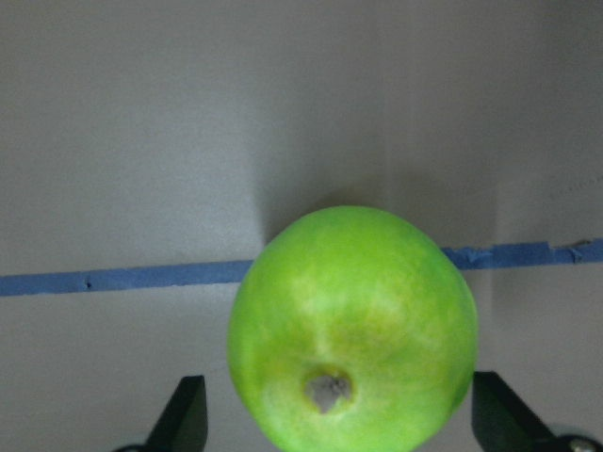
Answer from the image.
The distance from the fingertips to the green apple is 2.0 inches.
